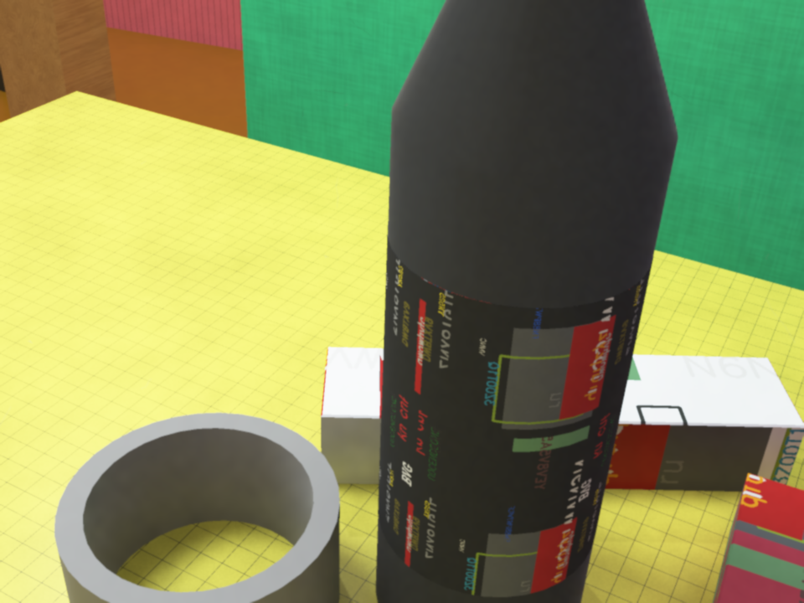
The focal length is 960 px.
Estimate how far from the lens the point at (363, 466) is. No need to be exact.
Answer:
about 0.40 meters
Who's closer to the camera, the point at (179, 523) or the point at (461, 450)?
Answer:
the point at (461, 450)
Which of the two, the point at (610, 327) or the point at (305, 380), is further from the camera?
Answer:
the point at (305, 380)
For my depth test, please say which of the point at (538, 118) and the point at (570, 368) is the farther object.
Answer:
the point at (570, 368)
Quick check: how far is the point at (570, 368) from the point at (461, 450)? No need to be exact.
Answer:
about 0.04 meters
